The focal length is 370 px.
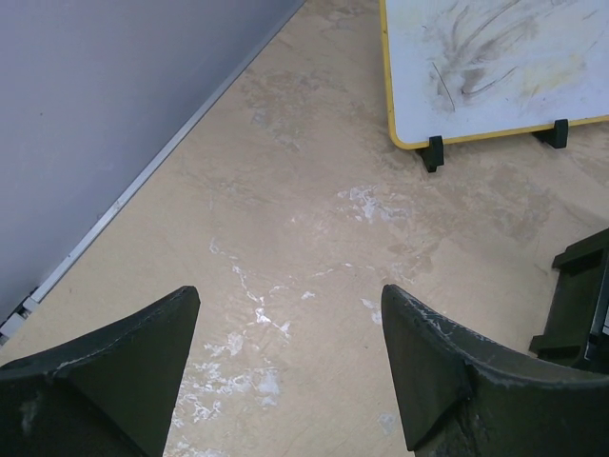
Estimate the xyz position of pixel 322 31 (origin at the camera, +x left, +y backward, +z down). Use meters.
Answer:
(-0.017, -0.486, -0.264)

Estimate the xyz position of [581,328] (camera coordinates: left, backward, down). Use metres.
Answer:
(-0.216, -0.289, 0.077)

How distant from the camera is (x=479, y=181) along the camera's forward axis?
0.41 m

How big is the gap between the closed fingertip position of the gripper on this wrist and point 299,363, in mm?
218

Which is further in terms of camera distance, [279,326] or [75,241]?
[75,241]

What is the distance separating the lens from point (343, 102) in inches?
17.59

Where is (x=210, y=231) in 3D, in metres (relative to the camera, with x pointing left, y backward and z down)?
(0.103, -0.387, 0.000)

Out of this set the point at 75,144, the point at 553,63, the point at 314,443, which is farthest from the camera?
the point at 553,63

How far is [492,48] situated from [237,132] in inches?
11.38

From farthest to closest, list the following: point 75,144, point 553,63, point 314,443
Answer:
1. point 553,63
2. point 75,144
3. point 314,443

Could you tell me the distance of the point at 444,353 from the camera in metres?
0.08

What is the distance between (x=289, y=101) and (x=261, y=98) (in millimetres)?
35

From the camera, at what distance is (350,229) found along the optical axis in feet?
1.28

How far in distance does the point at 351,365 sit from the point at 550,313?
20.2 centimetres

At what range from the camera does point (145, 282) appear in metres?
0.37

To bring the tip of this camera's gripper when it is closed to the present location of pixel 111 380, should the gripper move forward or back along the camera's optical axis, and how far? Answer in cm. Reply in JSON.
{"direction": "back", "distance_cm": 6.8}

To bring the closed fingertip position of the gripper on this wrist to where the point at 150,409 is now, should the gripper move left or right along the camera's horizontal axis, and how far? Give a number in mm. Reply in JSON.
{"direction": "left", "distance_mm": 35}

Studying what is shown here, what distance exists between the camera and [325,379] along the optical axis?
0.34 metres

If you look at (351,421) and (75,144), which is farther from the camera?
(75,144)

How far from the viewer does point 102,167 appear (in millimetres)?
397

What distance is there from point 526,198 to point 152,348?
423mm

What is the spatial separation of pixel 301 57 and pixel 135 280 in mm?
332

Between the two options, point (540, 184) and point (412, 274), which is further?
point (540, 184)

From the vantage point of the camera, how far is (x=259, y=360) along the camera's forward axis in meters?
0.34

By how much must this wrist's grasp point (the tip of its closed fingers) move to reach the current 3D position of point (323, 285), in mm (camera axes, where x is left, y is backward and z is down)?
(-22, -221, 28)

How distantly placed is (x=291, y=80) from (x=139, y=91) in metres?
0.18

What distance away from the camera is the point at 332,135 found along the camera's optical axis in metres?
0.43
